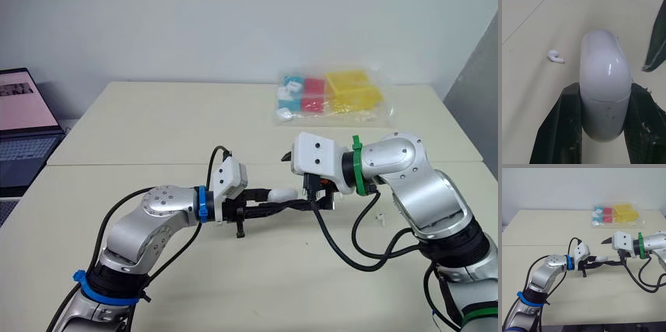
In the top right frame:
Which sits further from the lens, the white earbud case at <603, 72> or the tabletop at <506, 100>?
The tabletop.

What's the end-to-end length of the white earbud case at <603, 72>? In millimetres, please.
Approx. 51 mm.

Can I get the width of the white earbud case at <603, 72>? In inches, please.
Approx. 0.8 in.

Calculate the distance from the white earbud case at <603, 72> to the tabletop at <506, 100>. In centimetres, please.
Approx. 19.3 cm.

